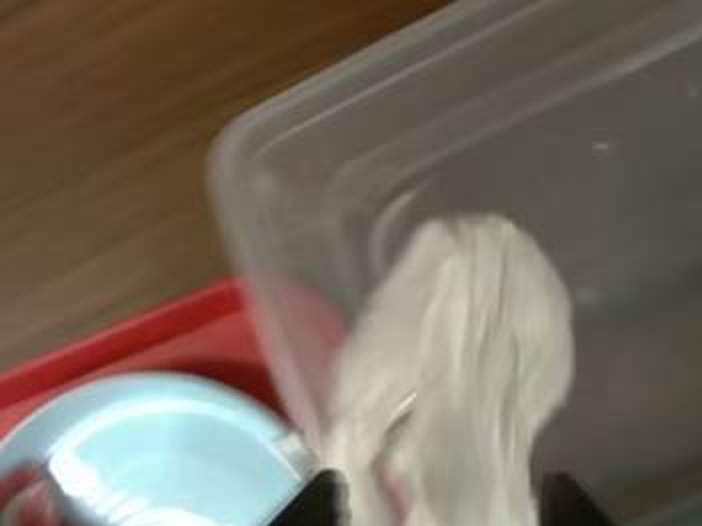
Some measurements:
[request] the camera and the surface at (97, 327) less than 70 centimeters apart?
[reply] Yes.
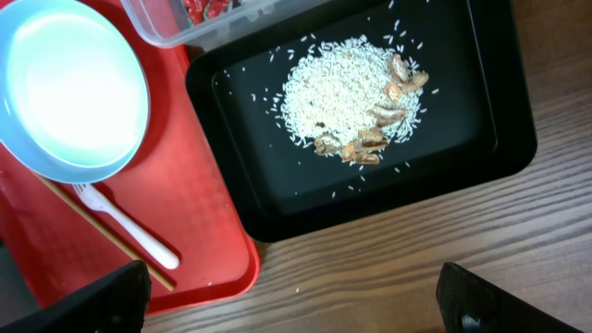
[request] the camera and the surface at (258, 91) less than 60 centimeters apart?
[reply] Yes.
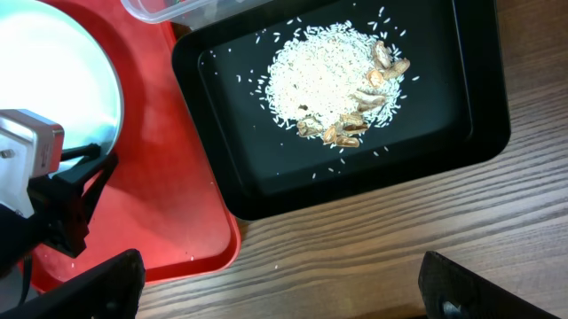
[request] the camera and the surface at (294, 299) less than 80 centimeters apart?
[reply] Yes.
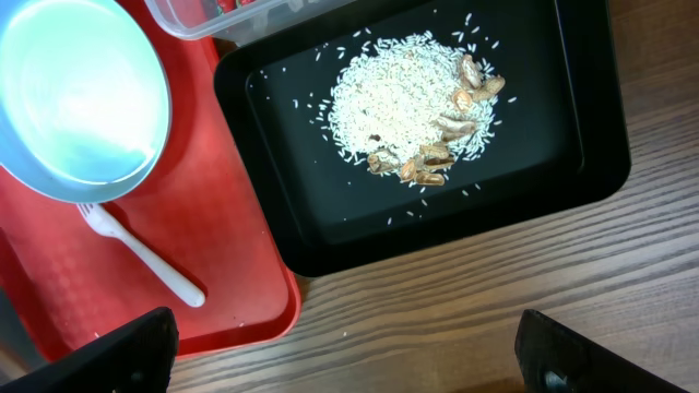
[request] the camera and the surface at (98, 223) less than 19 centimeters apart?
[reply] No.
